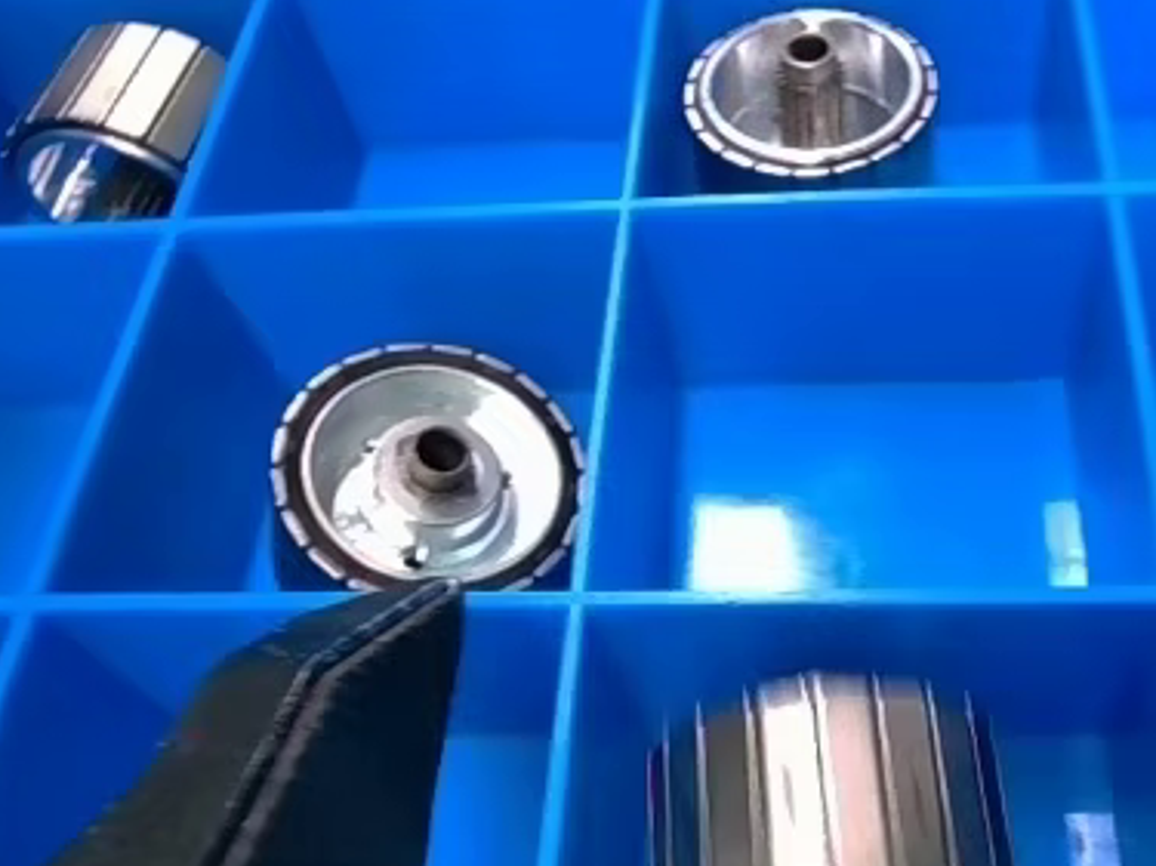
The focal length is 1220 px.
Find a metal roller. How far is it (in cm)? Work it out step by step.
Pixel: (824, 815)
Opposite edges: (651, 840), (1002, 823)
Size in pixels = sqrt((1002 - 651)**2 + (840 - 823)**2) = 351 px
Actual size ~ 3.3 cm
Distance = focal length * actual size / size in pixels = 1220 * 3.3 / 351 = 11.5 cm
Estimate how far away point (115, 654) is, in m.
0.12
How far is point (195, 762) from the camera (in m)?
0.07
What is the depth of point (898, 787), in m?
0.11
